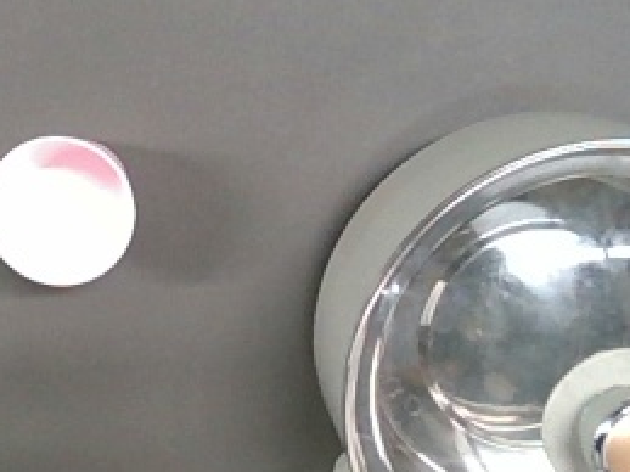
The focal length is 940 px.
Question: Where along the depth axis is the lid at pixel (599, 383), counting from the camera? Give it in centimetres. Round it. Return JSON.
Answer: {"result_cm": 42}

Question: Which of the surface at (490, 371) and the surface at (62, 271) is the camera farther from? Return JSON.
Answer: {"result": "surface at (490, 371)"}

Question: I'd like to know the distance between the lid at pixel (599, 383) and the pink cup at pixel (57, 210). Give it in centimetres. Round it. Return JSON.
Answer: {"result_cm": 27}

Question: What's the depth to the surface at (30, 259)? Give it in centimetres. Round it. Return JSON.
Answer: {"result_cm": 47}

Question: Checking: how far is the surface at (383, 47) from my camera right now? Give it in centimetres. Round it. Return JSON.
Answer: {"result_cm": 55}

Question: Distance of the pink cup at pixel (57, 210) from the lens? Give it in centimetres. Round it. Return JSON.
Answer: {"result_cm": 47}

Question: Is the camera more than 100cm away from the surface at (585, 249)? Return JSON.
Answer: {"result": false}

Question: How far away from the viewer does the surface at (451, 409) sit? Give it in centimetres. Round it. Return JSON.
Answer: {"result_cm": 55}

